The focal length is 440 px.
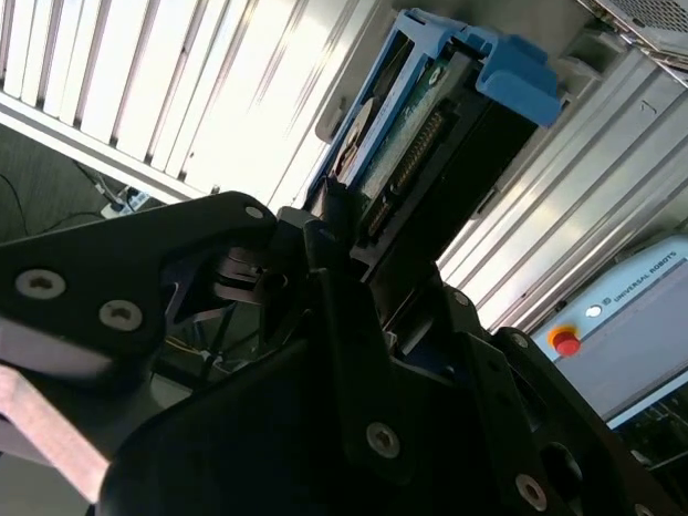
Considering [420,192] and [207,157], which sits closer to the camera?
[420,192]

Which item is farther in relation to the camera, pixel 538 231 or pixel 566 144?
pixel 538 231

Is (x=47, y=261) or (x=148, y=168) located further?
(x=148, y=168)

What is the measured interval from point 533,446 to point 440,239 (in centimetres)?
5.5

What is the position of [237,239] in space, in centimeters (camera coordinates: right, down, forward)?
(-2.4, -0.4, 10.0)

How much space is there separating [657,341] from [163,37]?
66.9cm

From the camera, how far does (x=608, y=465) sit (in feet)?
0.287

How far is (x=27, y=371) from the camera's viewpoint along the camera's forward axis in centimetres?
6.3

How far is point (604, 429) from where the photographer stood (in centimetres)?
9.7

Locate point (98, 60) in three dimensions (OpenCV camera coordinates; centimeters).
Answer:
(-24.5, -19.8, 43.2)

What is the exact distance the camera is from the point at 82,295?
0.224 feet

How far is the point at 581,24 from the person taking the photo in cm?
39.0

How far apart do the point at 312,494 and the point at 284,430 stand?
0.034 ft

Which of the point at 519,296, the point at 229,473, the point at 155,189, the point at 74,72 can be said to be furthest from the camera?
the point at 519,296

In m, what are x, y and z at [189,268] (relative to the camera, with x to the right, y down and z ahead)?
(-0.033, 0.002, 0.093)

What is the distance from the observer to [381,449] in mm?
64

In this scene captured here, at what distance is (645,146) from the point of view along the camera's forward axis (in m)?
0.452

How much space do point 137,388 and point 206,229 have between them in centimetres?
3.8

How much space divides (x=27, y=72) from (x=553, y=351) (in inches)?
26.66

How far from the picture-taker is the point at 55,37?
0.422 m

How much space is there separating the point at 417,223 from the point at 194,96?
1.335 feet

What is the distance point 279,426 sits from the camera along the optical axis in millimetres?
68

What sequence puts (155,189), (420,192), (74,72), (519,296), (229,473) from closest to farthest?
1. (229,473)
2. (420,192)
3. (74,72)
4. (155,189)
5. (519,296)
